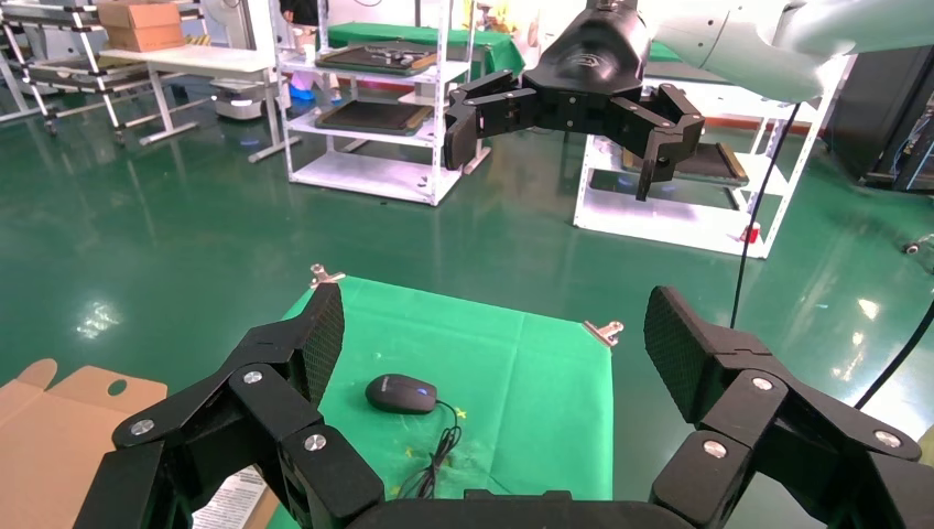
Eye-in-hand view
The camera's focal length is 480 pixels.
Q: To reach the black mouse, does the box at <60, 419> need to go left or right, judging by the image?
A: right
Q: With fingers that open to 0.019 meters, is the black mouse too wide for the gripper to close around it?
A: Yes.
